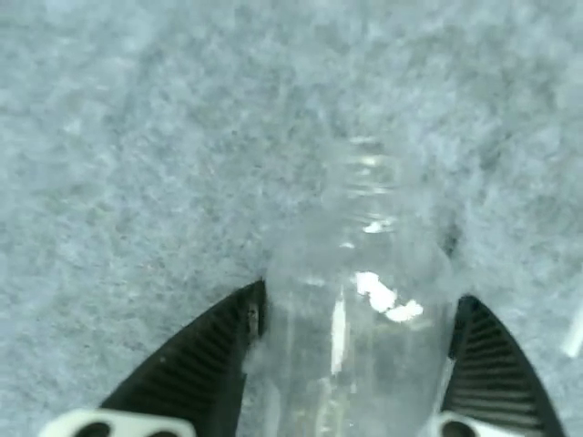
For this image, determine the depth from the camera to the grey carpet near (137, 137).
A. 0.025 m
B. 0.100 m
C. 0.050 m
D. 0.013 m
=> B. 0.100 m
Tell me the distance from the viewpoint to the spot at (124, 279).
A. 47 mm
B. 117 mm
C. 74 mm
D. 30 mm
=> B. 117 mm
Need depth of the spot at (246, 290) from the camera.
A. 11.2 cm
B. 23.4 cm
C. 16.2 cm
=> A. 11.2 cm
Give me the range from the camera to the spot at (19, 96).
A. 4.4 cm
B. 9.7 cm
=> B. 9.7 cm
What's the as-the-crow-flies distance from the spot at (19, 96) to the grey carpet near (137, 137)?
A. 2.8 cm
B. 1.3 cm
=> A. 2.8 cm
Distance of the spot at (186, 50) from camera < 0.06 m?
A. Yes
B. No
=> B. No
